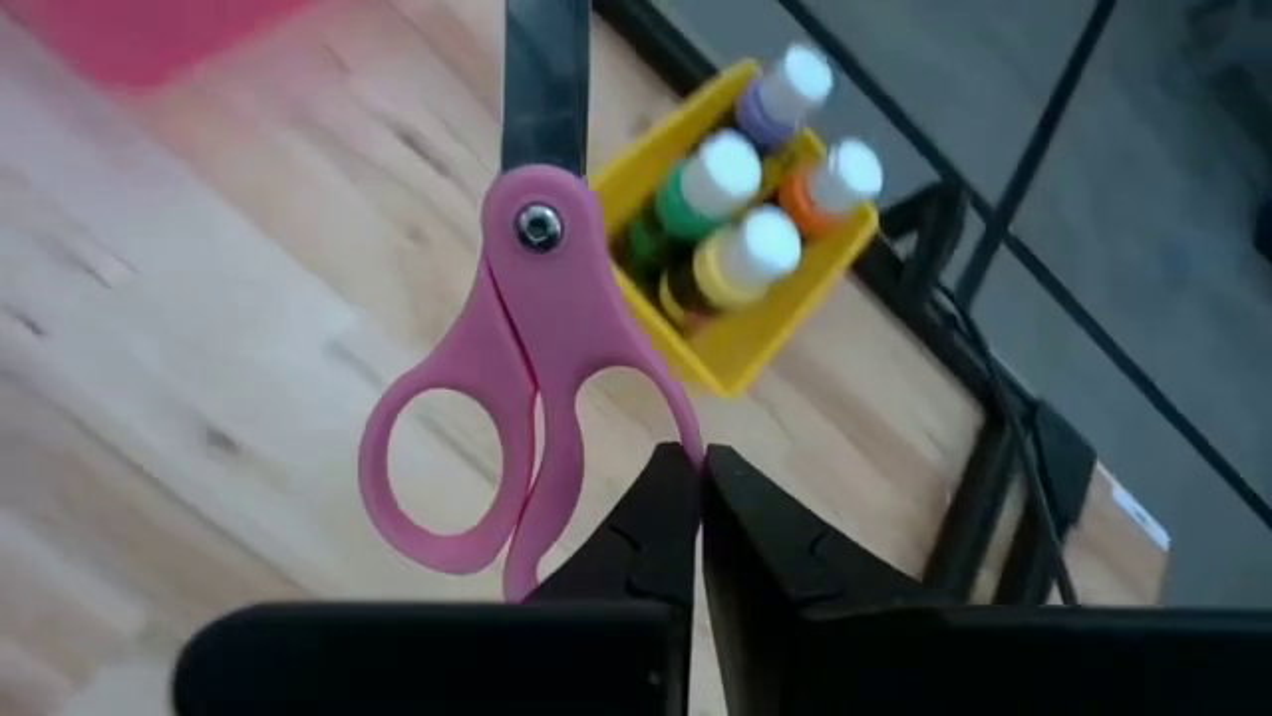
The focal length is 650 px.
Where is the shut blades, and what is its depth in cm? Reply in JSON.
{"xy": [547, 80], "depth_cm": 8.8}
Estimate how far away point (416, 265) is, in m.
0.301
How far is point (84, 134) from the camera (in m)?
0.258
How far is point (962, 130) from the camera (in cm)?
194.8
